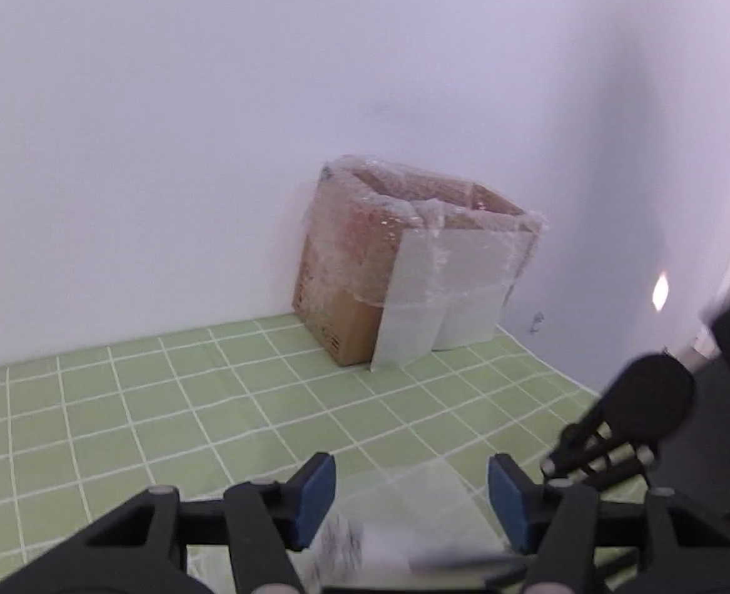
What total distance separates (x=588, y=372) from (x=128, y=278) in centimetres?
116.0

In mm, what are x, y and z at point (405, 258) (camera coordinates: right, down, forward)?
(32, -31, 370)

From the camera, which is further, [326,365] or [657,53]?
[657,53]

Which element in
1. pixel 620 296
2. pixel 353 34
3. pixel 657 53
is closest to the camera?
pixel 353 34

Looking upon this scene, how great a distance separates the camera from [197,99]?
1.107ft

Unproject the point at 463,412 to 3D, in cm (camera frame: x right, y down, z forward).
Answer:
(8.6, 10.1, 39.1)

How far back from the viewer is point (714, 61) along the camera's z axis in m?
0.762

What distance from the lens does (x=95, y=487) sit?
0.786ft

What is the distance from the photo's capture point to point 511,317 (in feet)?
2.533

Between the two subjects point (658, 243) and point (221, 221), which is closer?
point (221, 221)

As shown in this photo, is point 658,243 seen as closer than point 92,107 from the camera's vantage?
No

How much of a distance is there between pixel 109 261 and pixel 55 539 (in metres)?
0.229

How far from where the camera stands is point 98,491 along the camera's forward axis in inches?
9.38

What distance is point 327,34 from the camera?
367 millimetres

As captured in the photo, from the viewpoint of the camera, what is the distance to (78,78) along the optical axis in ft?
0.912

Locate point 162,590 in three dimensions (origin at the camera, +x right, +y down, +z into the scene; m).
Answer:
(-0.032, 0.043, 0.055)

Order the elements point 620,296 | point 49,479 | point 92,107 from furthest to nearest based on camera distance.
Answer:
point 620,296, point 92,107, point 49,479

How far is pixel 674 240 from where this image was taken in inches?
44.94

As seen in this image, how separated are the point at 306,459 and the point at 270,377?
97mm

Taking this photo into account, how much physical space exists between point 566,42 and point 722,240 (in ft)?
5.791

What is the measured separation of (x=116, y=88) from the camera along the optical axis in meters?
0.298

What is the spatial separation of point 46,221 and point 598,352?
124.2 centimetres

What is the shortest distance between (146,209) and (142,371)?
0.133 m
